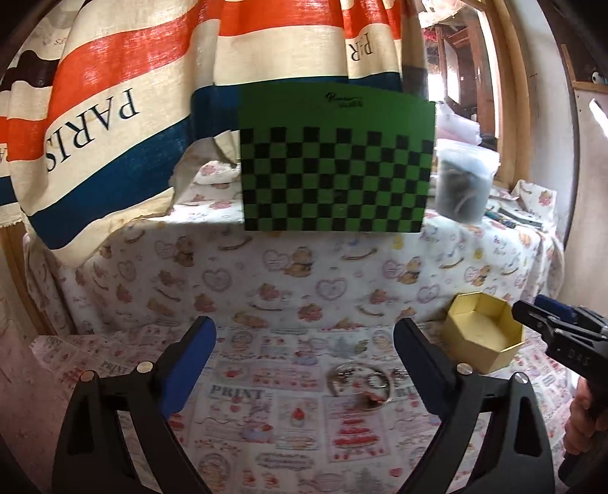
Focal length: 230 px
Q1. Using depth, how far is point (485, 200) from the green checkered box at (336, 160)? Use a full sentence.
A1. The Euclidean distance from point (485, 200) to the green checkered box at (336, 160) measures 9.1 inches.

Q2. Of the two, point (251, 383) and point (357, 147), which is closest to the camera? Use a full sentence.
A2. Of point (357, 147) and point (251, 383), the one nearer the lens is point (357, 147).

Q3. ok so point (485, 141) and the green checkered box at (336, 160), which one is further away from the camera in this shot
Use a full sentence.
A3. Of point (485, 141) and the green checkered box at (336, 160), the more remote from the camera is point (485, 141).

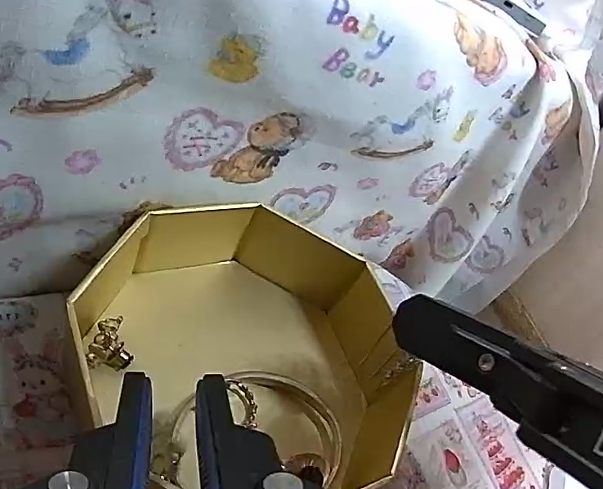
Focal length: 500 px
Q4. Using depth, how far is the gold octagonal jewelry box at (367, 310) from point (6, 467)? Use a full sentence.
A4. The Euclidean distance from the gold octagonal jewelry box at (367, 310) to point (6, 467) measures 6.0 inches.

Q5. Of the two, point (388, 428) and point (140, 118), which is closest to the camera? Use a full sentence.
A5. Of point (140, 118) and point (388, 428), the one nearer the lens is point (140, 118).

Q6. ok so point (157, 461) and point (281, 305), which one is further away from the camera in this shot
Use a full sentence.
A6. Of point (157, 461) and point (281, 305), the more remote from the camera is point (281, 305).

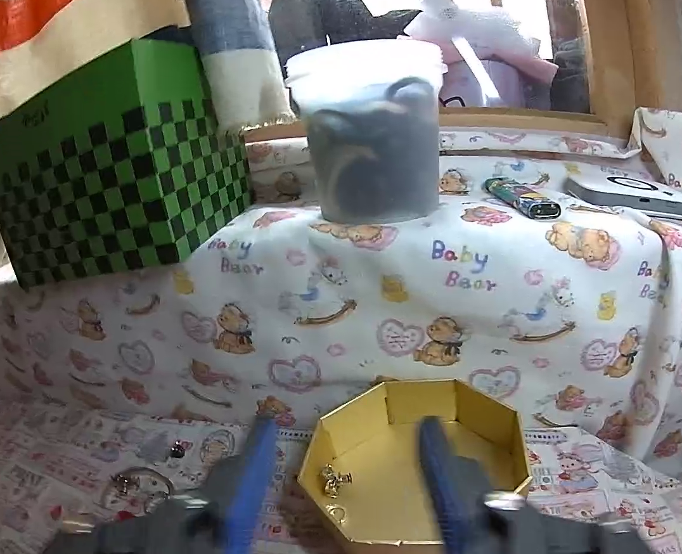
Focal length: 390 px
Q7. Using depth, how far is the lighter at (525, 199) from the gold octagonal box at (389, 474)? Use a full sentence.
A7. The Euclidean distance from the lighter at (525, 199) to the gold octagonal box at (389, 474) measures 7.5 inches.

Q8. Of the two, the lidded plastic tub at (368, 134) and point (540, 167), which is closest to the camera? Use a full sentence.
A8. Of point (540, 167) and the lidded plastic tub at (368, 134), the one nearer the lens is the lidded plastic tub at (368, 134).

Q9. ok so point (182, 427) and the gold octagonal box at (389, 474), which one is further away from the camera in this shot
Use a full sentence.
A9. Of point (182, 427) and the gold octagonal box at (389, 474), the more remote from the camera is point (182, 427).

